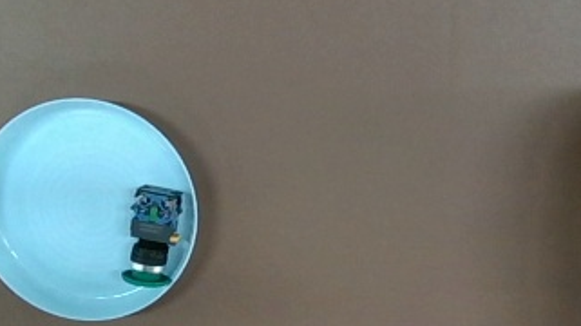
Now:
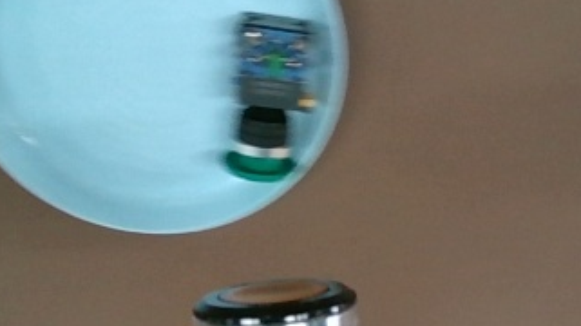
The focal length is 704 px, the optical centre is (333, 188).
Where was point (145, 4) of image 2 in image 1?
[89, 178]
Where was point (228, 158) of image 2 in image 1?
[129, 273]
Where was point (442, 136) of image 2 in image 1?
[271, 270]
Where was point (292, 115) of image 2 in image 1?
[169, 248]
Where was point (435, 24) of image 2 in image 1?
[261, 198]
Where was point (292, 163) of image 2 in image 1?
[167, 278]
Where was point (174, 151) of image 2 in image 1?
[100, 268]
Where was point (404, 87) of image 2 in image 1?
[244, 237]
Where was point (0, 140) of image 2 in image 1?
out of view
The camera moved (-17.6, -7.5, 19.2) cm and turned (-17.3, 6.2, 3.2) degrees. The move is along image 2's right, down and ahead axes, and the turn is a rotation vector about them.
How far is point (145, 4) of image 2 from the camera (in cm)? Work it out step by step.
Same point in image 1: (89, 178)
Lens distortion: small
Corrected for the turn = (89, 178) rotated by (17.3, -6.2, -3.2) degrees = (-22, -30)
Shift in x = -22 - 145 = -167 px
Pixels from centre = -22 - 333 = -355 px
Depth = (focal length × move right - pixels from centre × move ahead) / shift = (704 × (-17.6) - (-355) × 19.2) / (-167) = (-12390.4 - (-6816)) / (-167) = -5574.4 / (-167) = 33.4 cm
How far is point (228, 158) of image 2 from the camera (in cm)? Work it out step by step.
Same point in image 1: (129, 273)
Lens distortion: small
Corrected for the turn = (129, 273) rotated by (17.3, -6.2, -3.2) degrees = (40, 72)
Shift in x = 40 - 228 = -188 px
Pixels from centre = 40 - 333 = -293 px
Depth = (focal length × move right - pixels from centre × move ahead) / shift = (704 × (-17.6) - (-293) × 19.2) / (-188) = (-12390.4 - (-5625.6)) / (-188) = -6764.8 / (-188) = 36.0 cm
